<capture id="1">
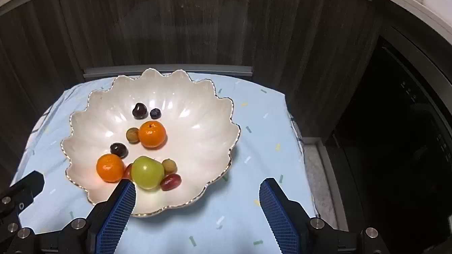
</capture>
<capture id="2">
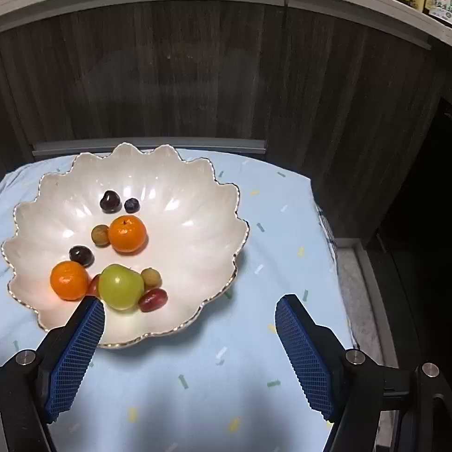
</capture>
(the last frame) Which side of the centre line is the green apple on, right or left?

left

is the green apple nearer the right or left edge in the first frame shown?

left

